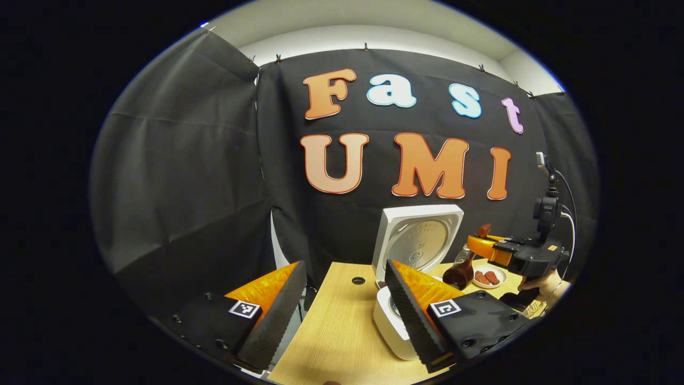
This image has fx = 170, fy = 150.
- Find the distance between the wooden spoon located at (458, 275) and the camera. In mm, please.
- It's 242 mm away.
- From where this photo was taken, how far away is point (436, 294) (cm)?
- Estimated at 7.8 cm.
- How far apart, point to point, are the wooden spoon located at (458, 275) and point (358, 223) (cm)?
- About 54.7 cm.
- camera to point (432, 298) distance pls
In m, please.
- It's 0.075 m away.
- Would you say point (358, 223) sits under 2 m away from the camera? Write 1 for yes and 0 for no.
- 1
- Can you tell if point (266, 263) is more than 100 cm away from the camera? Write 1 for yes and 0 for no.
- 0
